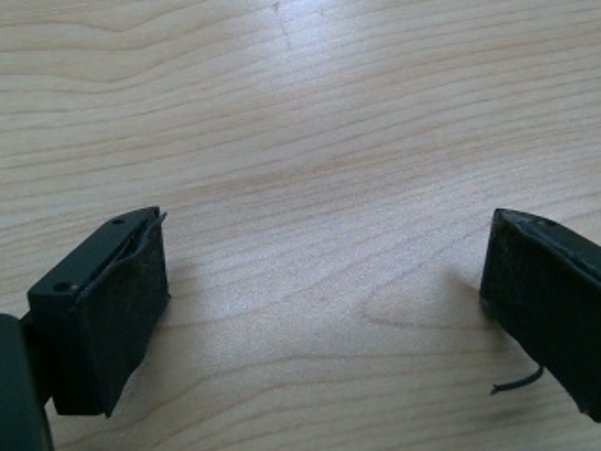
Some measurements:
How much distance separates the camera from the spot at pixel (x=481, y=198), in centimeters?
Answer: The spot at pixel (x=481, y=198) sits about 12.0 cm away.
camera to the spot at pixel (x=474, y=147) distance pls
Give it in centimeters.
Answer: Estimated at 12.8 cm.
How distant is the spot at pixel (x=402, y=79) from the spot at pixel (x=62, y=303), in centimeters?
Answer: The distance is about 12.2 cm.
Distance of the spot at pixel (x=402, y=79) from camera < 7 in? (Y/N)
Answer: Y
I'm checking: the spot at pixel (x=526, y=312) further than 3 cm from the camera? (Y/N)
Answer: Y
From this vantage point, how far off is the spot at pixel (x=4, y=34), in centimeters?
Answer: Estimated at 14.6 cm.
